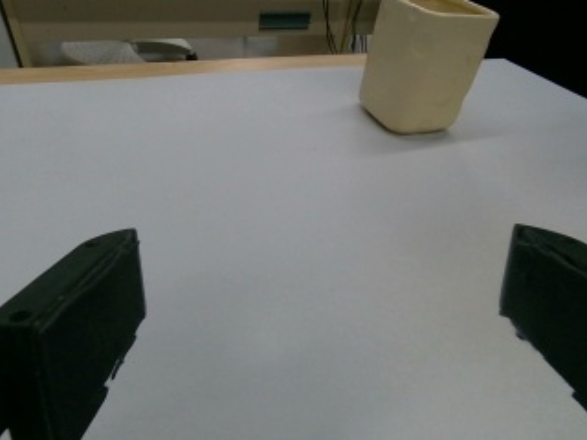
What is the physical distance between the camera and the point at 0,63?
1.182m

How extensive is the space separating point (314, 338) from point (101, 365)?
146 mm

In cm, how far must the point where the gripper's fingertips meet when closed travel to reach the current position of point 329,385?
10.2

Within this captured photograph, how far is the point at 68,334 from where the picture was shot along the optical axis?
0.062m

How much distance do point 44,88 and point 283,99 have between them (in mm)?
232

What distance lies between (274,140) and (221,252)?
145mm

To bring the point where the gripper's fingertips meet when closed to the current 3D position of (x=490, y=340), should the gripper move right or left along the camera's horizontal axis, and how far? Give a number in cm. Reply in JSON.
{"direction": "right", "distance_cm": 10.1}

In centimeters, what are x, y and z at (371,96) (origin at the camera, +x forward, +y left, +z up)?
(39.1, -7.6, 12.1)

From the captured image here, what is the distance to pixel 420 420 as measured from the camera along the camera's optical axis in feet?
0.591

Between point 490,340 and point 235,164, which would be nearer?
point 490,340

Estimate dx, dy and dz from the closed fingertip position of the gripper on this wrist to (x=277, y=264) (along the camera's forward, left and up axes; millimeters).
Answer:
(127, 16, -20)

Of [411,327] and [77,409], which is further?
[411,327]

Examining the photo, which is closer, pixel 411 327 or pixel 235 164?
pixel 411 327

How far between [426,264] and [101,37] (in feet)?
4.617

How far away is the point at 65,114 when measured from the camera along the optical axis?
34.2cm

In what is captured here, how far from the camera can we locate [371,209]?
29.4 cm

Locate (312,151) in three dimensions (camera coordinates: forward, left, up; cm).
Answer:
(34.6, -1.6, 6.0)

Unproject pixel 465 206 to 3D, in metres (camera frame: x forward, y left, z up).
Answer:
(0.312, -0.133, 0.011)

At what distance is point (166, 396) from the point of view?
173mm

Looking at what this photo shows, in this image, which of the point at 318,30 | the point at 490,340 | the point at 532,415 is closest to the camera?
the point at 532,415

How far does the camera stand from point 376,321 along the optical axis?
0.219m

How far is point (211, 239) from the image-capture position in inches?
9.85

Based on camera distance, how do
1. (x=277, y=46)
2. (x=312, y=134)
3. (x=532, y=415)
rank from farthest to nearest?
1. (x=277, y=46)
2. (x=312, y=134)
3. (x=532, y=415)

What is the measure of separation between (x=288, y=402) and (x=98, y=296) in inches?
5.26

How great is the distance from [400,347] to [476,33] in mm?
271

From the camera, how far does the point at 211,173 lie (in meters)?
0.303

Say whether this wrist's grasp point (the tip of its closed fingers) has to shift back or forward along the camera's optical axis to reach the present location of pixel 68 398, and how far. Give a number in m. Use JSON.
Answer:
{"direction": "back", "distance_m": 0.052}
